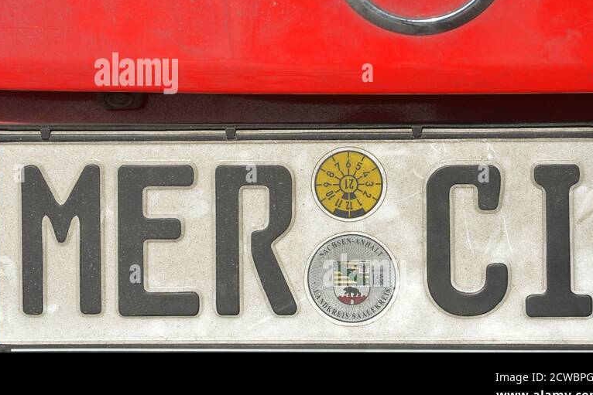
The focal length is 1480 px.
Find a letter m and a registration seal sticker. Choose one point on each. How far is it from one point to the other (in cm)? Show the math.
Letter m: at (61, 228), depth: about 77.1 cm
Registration seal sticker: at (351, 278), depth: about 77.1 cm
Difference in the image plane: about 15.3 cm
Depth difference = 77.1 - 77.1 = 0.0 cm
Straight-line distance = sqrt(difference in the image plane^2 + depth difference^2) = sqrt(15.3^2 + 0.0^2) = 15.3 cm
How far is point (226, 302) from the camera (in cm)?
77.3
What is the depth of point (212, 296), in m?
0.77
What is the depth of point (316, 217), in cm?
76.6
